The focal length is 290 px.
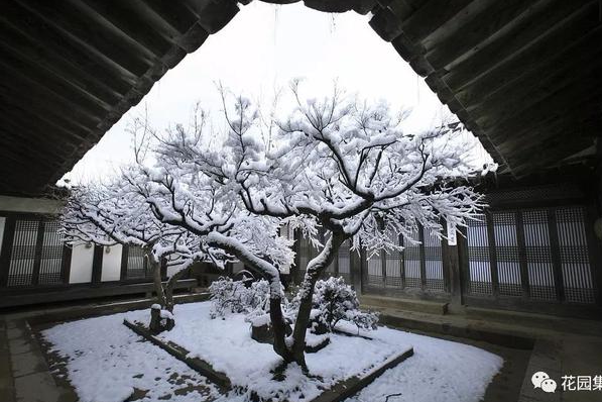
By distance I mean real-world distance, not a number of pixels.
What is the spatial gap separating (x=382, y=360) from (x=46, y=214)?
13.6 metres

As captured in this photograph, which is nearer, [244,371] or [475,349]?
[244,371]

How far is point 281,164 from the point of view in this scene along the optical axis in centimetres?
456

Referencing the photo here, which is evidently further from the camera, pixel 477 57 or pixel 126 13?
pixel 477 57

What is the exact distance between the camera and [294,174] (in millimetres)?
4778

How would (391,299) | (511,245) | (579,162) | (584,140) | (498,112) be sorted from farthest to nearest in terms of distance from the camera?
(391,299)
(511,245)
(579,162)
(584,140)
(498,112)

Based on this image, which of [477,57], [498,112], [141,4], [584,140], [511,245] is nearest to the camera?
[141,4]

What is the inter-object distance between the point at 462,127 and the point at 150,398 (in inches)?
277

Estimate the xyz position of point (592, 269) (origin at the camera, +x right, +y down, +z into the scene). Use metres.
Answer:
(8.10, 1.89, 7.94)

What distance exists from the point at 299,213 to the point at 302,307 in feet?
5.71

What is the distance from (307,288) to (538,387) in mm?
3764

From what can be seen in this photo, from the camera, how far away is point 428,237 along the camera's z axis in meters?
11.0

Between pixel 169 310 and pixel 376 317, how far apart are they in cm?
653

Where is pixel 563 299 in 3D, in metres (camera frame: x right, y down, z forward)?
(7.61, 2.85, 8.32)

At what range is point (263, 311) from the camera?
8.79 m

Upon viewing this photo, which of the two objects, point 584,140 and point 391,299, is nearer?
point 584,140

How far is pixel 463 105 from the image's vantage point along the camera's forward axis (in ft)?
11.8

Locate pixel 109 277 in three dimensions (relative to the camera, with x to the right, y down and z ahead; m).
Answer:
(-8.82, 3.51, 13.64)

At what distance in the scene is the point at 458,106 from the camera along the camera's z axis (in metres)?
3.63

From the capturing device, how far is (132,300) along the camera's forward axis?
43.7 feet

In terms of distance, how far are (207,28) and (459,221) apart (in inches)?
235

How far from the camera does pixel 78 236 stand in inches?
469

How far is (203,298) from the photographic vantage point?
545 inches
